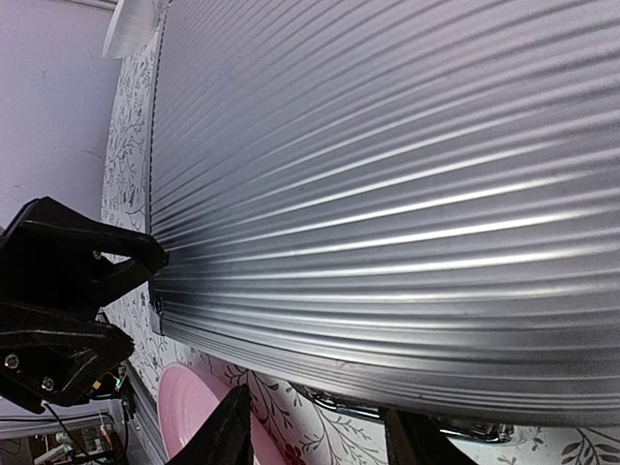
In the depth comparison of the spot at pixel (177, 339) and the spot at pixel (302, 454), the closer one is the spot at pixel (177, 339).
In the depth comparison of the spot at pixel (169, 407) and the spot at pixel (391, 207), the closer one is the spot at pixel (391, 207).
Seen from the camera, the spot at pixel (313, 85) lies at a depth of 6.6 cm.
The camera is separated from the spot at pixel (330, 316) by 6.2 cm.
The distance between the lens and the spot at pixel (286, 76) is 7.2 cm.
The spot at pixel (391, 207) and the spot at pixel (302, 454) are 16.9 cm apart.
